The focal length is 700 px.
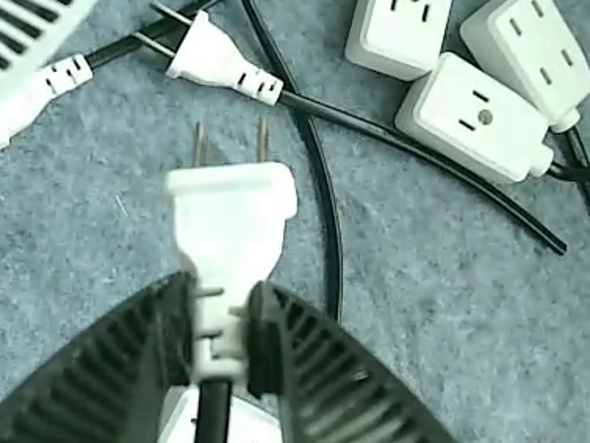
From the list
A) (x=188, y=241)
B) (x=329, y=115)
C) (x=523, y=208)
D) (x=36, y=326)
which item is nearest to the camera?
(x=188, y=241)

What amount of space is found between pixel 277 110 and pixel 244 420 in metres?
0.105

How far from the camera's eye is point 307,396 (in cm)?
9.7

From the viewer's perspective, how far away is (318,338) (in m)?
0.108

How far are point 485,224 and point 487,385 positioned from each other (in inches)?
2.36

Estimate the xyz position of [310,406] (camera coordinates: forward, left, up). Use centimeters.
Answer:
(9.5, -0.2, -2.4)

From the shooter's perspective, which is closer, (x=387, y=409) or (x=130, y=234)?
(x=387, y=409)

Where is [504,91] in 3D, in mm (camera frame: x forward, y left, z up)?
(254, -75, 47)

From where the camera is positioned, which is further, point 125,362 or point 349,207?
point 349,207

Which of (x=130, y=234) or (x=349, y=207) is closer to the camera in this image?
(x=130, y=234)

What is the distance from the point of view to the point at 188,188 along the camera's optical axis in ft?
0.396

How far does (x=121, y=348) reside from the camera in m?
0.103

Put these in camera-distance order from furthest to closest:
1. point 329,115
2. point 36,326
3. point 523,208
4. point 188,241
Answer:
point 523,208 → point 329,115 → point 36,326 → point 188,241

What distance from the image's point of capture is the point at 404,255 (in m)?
0.264

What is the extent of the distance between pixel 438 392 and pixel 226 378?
169 mm

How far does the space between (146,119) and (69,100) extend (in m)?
0.026

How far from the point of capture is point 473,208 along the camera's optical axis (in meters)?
0.272

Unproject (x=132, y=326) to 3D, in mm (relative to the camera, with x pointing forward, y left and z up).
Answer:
(108, 25, -16)

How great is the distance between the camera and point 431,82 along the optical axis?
24.6 centimetres

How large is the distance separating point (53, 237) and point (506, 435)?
18.0 cm

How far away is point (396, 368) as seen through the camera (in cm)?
26.4

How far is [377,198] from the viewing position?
26.1 cm
